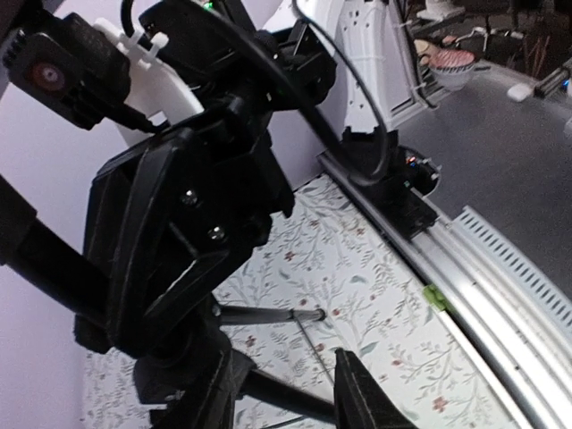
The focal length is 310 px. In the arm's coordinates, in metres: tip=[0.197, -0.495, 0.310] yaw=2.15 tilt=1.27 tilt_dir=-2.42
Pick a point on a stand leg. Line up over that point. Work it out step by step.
Stand leg: at (261, 386)
Where the gripper would land: (392, 419)
Gap right in the picture ≈ -0.026 m
Gap up in the picture ≈ 0.001 m
Picture right, in the arm's axes = (cos(yaw), sin(yaw)) = (cos(2.15), sin(2.15)) = (-0.547, 0.837)
Picture up, in the arm's axes = (-sin(yaw), cos(yaw)) = (-0.837, -0.547)
Move = gap right · picture right + gap up · picture up = -0.026 · (-0.547, 0.837) + 0.001 · (-0.837, -0.547) = (0.013, -0.022) m
New position = tip + move = (0.197, -0.495) + (0.013, -0.022) = (0.210, -0.517) m
Length of the move = √(0.013² + (-0.022)²) = 0.026 m
Lined up to begin with (within 0.02 m)? 0.026 ≥ 0.02, so no
